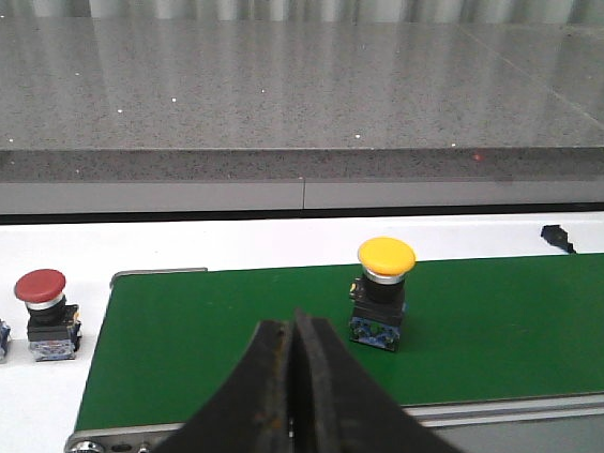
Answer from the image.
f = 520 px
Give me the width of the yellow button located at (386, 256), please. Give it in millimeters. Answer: 37 mm
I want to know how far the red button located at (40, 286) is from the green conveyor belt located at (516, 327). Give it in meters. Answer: 0.372 m
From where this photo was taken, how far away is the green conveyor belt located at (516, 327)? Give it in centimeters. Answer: 40.0 cm
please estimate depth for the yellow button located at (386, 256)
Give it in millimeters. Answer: 352 mm
